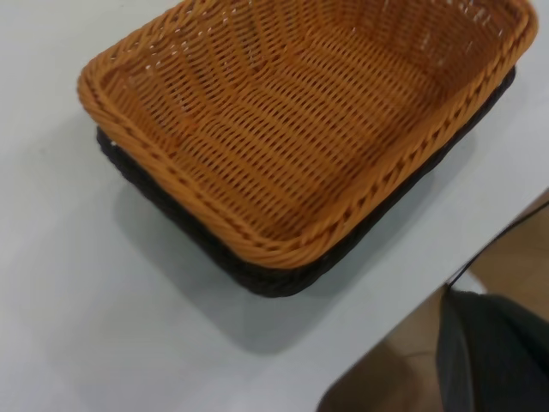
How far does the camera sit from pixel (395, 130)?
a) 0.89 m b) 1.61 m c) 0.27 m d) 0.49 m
d) 0.49 m
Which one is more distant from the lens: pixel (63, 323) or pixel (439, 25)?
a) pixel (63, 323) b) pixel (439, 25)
b) pixel (439, 25)
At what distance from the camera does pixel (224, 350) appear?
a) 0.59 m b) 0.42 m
b) 0.42 m
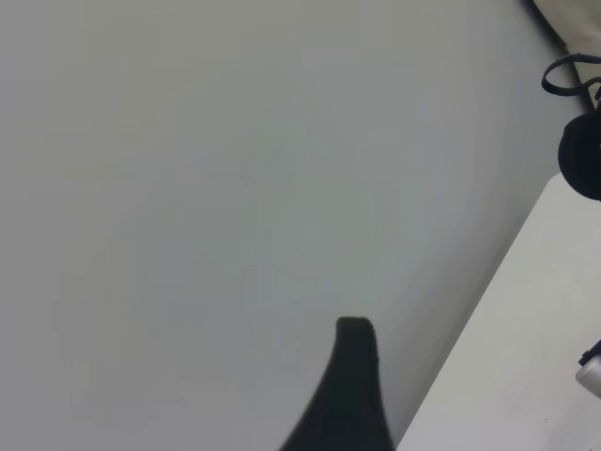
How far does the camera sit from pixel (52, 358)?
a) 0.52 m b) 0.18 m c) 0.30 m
a) 0.52 m
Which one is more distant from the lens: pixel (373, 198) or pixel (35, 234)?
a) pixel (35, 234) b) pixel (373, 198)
b) pixel (373, 198)
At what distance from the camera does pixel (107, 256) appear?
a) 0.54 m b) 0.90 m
a) 0.54 m
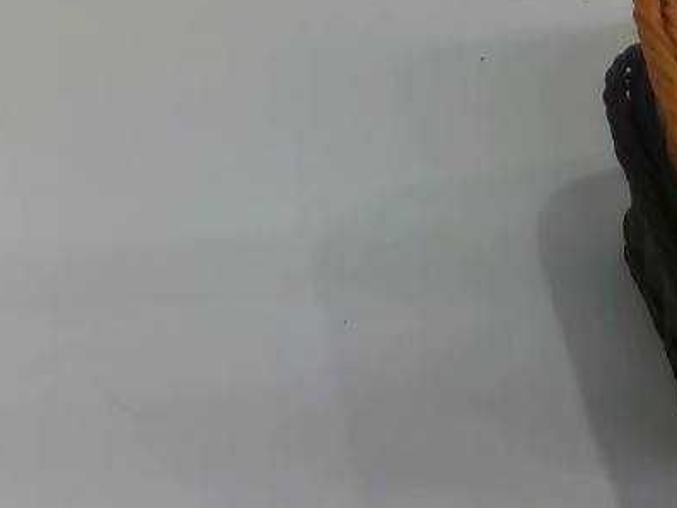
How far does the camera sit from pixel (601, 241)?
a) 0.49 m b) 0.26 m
a) 0.49 m
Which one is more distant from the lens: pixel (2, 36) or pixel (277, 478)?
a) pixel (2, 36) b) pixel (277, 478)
a) pixel (2, 36)
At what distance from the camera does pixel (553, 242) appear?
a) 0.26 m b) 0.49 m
b) 0.49 m
